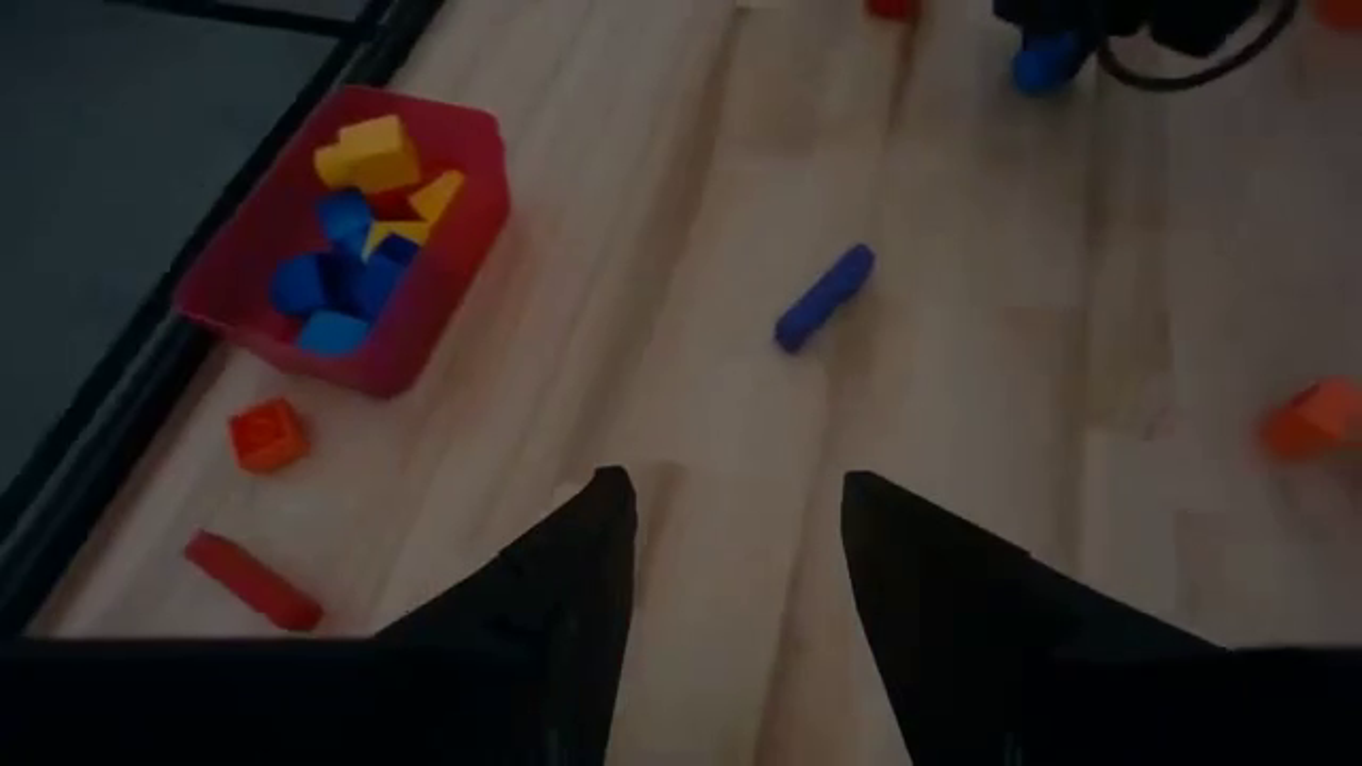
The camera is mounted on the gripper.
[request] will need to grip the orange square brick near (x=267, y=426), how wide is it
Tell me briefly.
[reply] Probably around 3.8 centimeters.
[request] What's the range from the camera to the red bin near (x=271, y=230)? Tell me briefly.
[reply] Depth: 42.4 centimeters.
